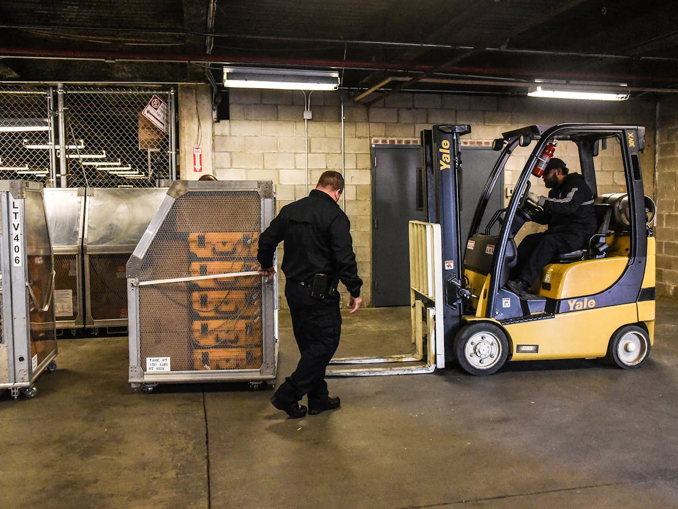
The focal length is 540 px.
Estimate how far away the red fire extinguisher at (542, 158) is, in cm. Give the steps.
Opposite edges: (555, 140), (535, 176)
Real span ≈ 38.9 cm
Span in pixels = √((555 - 535)² + (176 - 140)²) = 41 px
Distance = focal length · real span / span in pixels = 540 · 38.9 / 41 = 512.3 cm
